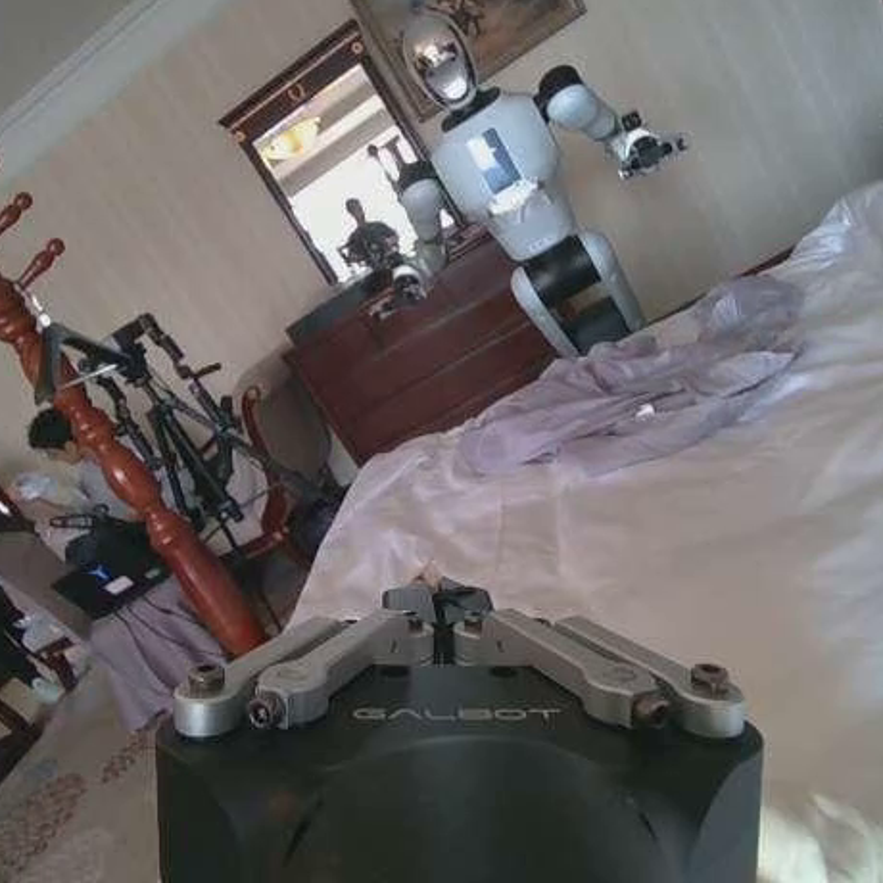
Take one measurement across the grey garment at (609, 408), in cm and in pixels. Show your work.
Real size: about 56.0 cm
Edges: (476, 469), (794, 325)
Size in the image = sqrt((794 - 476)^2 + (469 - 325)^2) = 349 px
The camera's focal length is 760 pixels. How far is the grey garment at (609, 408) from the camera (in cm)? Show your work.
Distance from the camera = focal length * real size / size in the image = 760 * 56.0 / 349 = 121.9 cm
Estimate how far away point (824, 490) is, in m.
0.748
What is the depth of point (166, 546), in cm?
144.2
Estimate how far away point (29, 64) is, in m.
3.246
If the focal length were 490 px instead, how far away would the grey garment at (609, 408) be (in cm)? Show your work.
Distance from the camera = focal length * real size / size in the image = 490 * 56.0 / 349 = 78.6 cm
